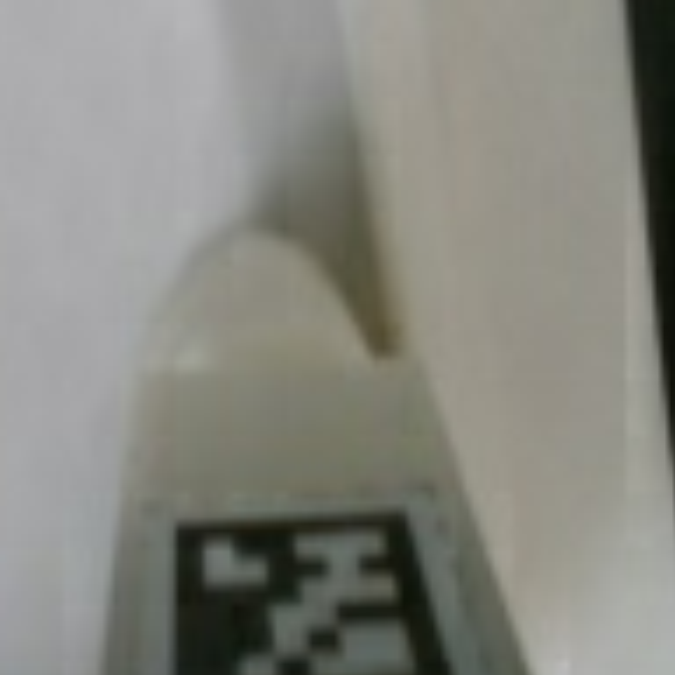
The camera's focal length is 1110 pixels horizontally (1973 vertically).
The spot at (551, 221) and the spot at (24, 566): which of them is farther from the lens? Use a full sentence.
Out of the spot at (551, 221) and the spot at (24, 566), the one further from the camera is the spot at (24, 566).

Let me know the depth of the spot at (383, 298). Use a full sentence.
The distance between the camera and the spot at (383, 298) comes out to 14.7 cm.

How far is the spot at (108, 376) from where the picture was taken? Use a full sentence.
The spot at (108, 376) is at a depth of 14.7 cm.

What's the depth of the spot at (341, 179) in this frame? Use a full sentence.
From the lens, the spot at (341, 179) is about 14.8 cm away.

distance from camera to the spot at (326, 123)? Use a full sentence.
The estimated depth of the spot at (326, 123) from the camera is 14.7 cm.

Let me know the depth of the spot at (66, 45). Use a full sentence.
The camera sees the spot at (66, 45) at a depth of 14.0 cm.

